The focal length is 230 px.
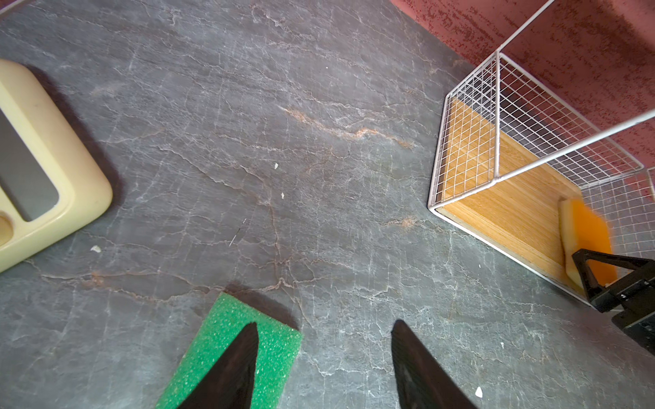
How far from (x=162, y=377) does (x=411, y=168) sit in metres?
0.296

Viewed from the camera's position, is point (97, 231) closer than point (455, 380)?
Yes

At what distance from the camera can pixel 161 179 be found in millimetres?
188

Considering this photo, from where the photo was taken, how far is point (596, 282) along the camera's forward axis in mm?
261

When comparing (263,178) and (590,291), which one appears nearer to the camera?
(263,178)

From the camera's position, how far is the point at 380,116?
299 millimetres

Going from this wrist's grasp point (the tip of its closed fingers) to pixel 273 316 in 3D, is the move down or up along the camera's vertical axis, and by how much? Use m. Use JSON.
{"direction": "down", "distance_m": 0.035}

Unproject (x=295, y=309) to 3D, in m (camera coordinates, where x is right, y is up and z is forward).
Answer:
(-0.025, -0.084, 0.193)

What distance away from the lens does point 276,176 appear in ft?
0.734

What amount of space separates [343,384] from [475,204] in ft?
0.795

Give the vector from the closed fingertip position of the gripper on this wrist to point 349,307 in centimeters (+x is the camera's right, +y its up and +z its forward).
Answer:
(2.3, -3.8, 11.5)

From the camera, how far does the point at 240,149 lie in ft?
0.719

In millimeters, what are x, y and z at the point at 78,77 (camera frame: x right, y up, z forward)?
(-202, 96, 189)

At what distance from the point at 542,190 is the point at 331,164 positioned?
0.347 meters

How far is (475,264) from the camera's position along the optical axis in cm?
27.9

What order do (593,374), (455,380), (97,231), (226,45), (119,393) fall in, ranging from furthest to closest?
(593,374) → (226,45) → (455,380) → (97,231) → (119,393)

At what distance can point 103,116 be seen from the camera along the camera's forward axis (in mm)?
187

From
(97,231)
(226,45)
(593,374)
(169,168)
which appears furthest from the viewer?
(593,374)

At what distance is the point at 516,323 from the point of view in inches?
10.75

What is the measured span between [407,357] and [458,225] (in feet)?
0.792

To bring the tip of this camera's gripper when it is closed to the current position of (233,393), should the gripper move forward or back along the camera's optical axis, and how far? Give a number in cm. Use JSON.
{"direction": "back", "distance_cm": 2.4}

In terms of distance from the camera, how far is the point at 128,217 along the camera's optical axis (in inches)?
6.76

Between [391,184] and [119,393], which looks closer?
[119,393]

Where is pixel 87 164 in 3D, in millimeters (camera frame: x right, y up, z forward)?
(-162, 24, 157)

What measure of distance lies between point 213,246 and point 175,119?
0.373 ft

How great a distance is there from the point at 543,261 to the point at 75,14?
1.842 feet

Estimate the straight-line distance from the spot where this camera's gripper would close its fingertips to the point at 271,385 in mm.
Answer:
94
